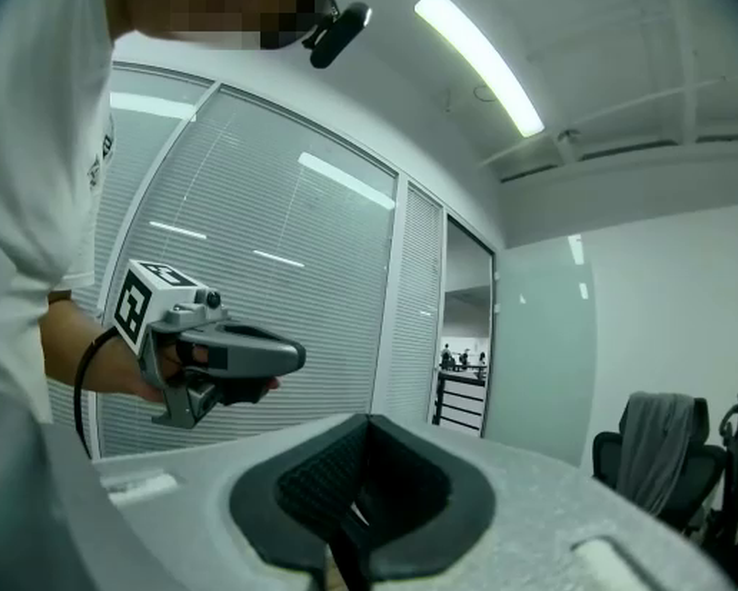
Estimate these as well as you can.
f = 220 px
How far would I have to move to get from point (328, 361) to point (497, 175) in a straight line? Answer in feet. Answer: around 11.3 ft
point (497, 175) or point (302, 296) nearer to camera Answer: point (302, 296)
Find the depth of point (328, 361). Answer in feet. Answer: around 3.3 ft
